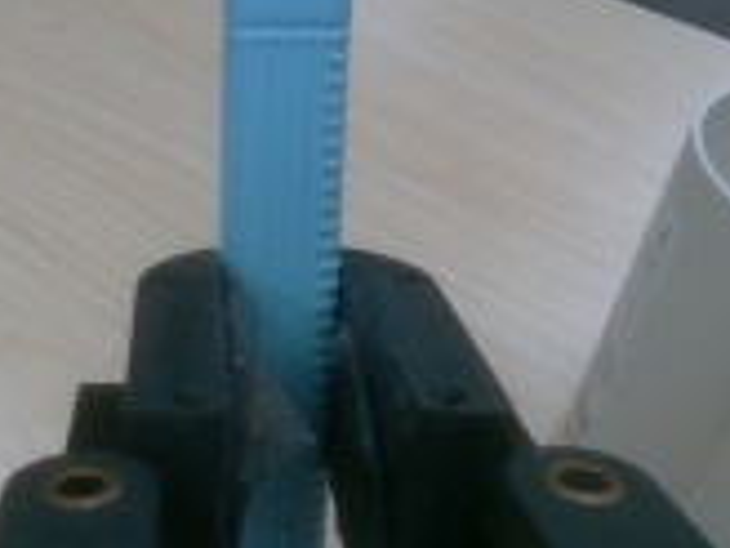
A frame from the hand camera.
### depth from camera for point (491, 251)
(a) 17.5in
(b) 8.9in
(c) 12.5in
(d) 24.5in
(c) 12.5in

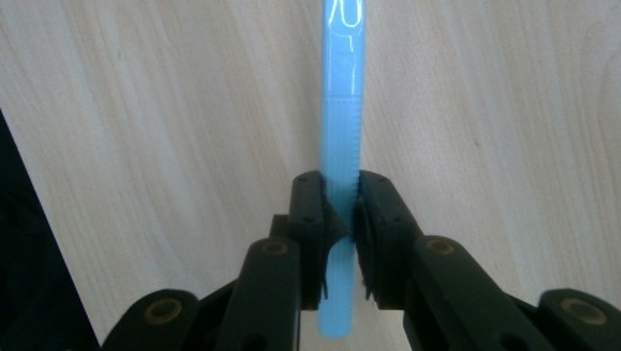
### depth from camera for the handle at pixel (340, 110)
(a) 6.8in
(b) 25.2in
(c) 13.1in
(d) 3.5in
(d) 3.5in

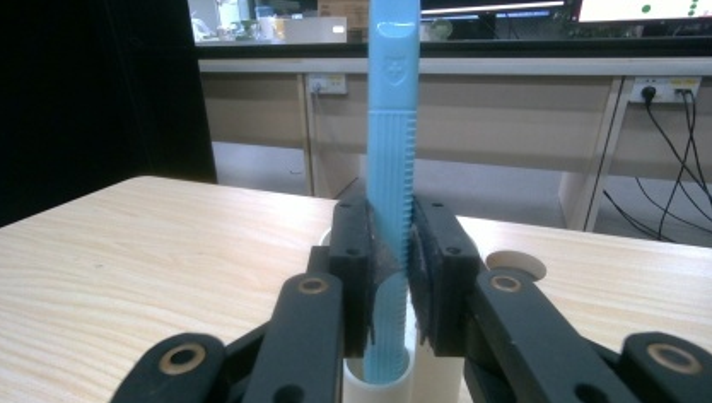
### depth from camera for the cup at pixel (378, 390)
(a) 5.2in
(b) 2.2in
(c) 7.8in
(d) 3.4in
(d) 3.4in

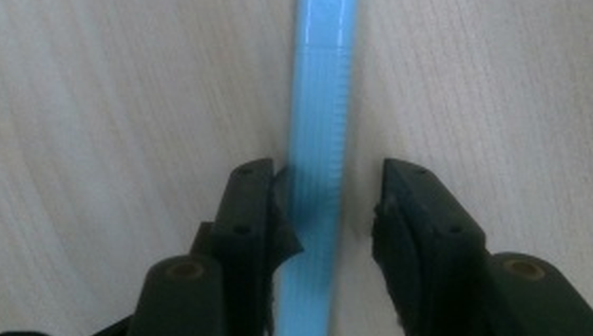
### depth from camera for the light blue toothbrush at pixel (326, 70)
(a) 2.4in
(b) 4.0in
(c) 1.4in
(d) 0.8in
(b) 4.0in

